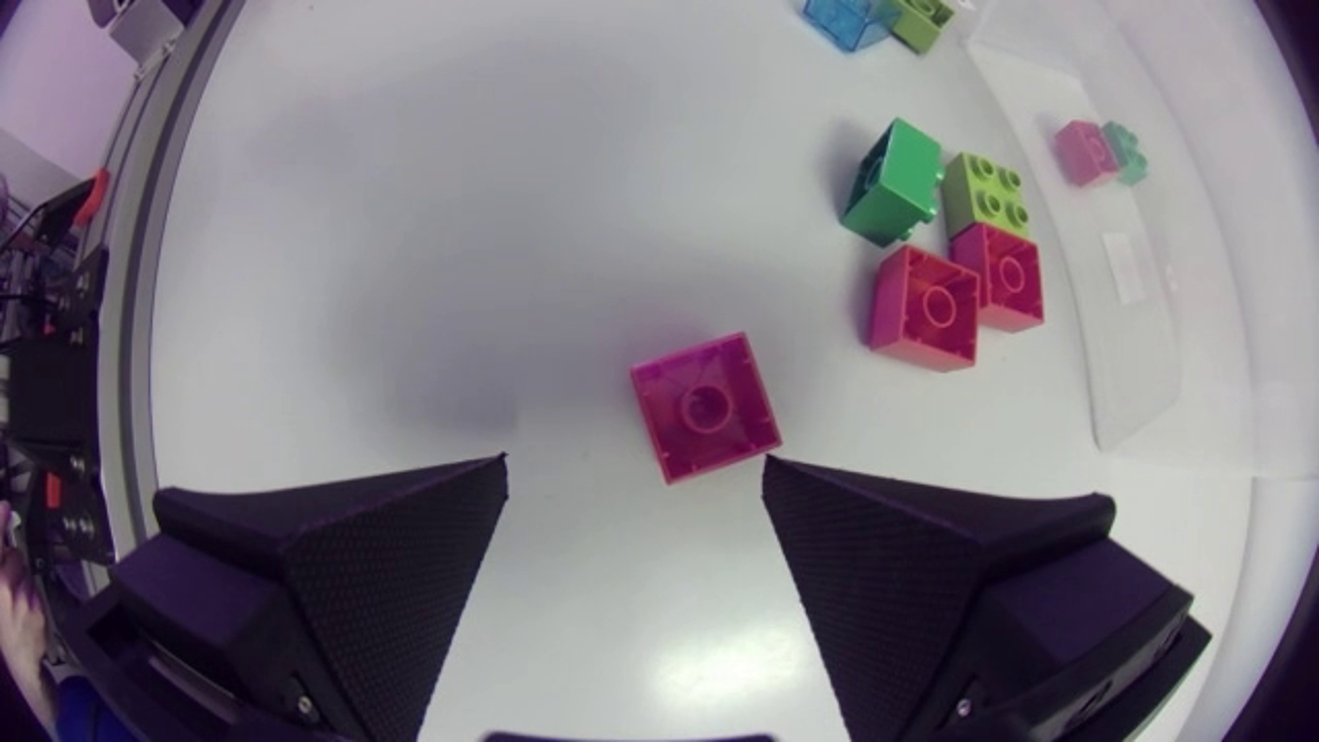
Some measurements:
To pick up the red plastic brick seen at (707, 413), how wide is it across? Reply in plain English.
The estimated width of the red plastic brick seen at (707, 413) is 3.2 centimeters.

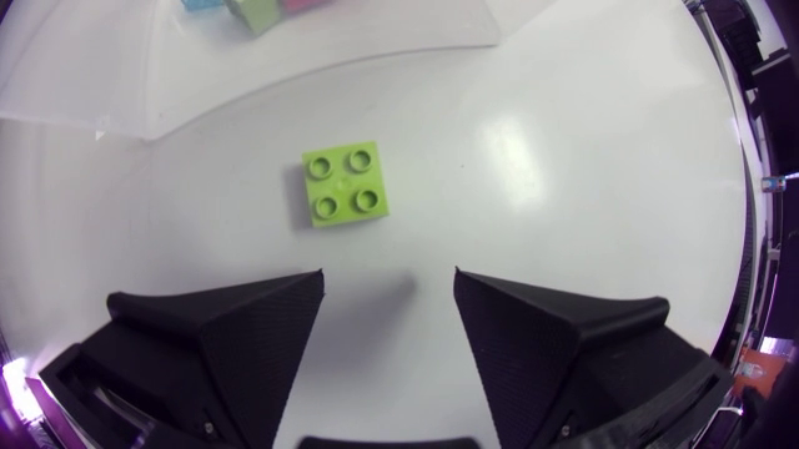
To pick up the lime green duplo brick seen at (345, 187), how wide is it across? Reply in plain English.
The estimated width of the lime green duplo brick seen at (345, 187) is 3.0 centimeters.

